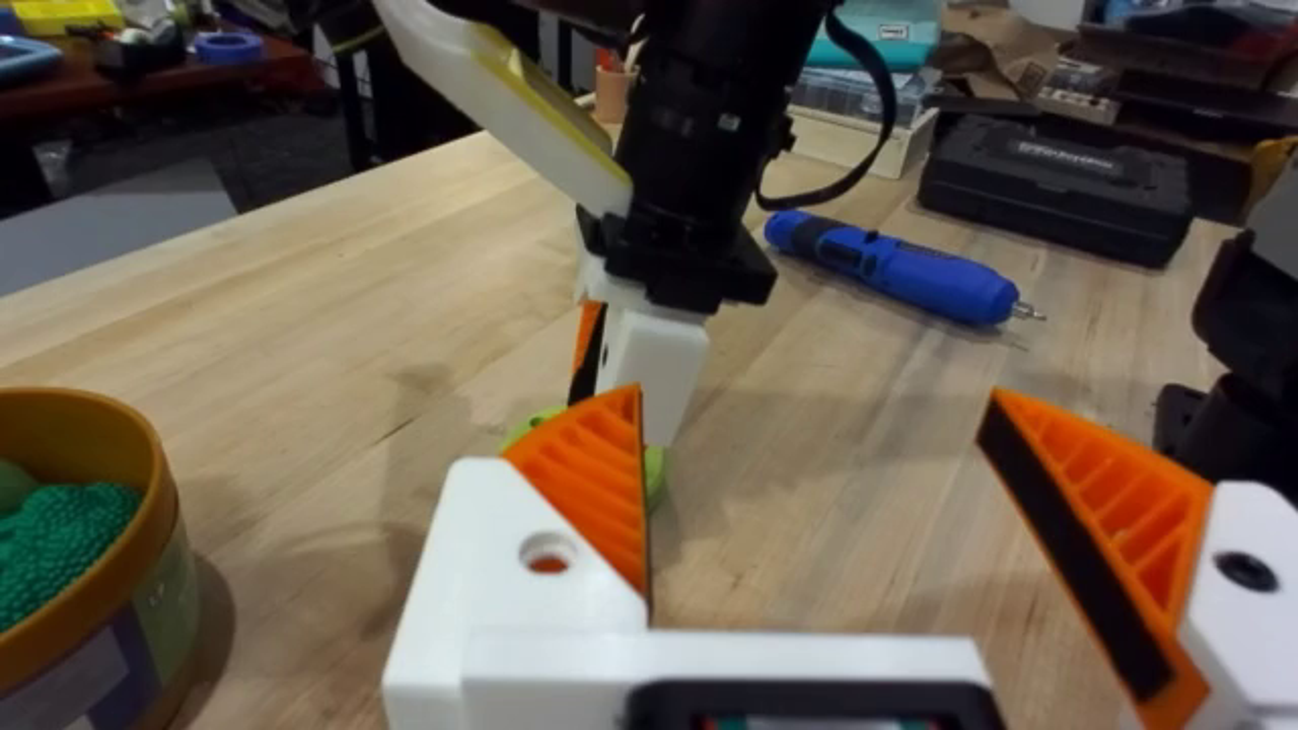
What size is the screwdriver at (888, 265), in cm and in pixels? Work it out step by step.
Physical span ≈ 23.2 cm
Endpoints: (767, 225), (1043, 317)
Span in the image = √((1043 - 767)² + (317 - 225)²) = 291 px
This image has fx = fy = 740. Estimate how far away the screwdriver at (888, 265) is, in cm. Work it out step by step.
Distance from the camera = focal length × physical span / span in the image = 740 × 23.2 / 291 = 59.0 cm
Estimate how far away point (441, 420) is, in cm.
43.7
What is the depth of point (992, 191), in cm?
71.5
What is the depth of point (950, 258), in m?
0.563
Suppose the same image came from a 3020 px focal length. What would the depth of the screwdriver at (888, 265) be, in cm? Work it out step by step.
Distance from the camera = focal length × physical span / span in the image = 3020 × 23.2 / 291 = 240.8 cm
